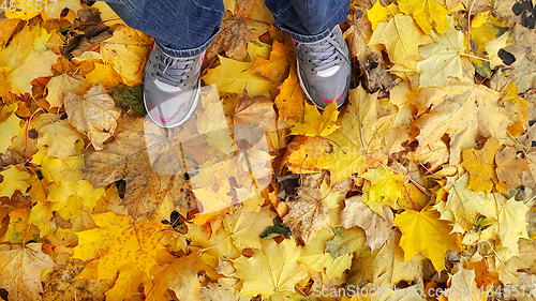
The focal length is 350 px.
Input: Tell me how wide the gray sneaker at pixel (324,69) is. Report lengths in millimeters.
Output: about 100 mm
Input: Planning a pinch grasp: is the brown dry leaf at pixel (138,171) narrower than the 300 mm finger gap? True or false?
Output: true
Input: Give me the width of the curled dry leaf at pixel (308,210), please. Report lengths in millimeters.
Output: about 75 mm
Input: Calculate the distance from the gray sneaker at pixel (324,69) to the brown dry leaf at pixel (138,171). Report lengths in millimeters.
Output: about 379 mm
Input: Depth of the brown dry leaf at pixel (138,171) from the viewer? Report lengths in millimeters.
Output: about 627 mm
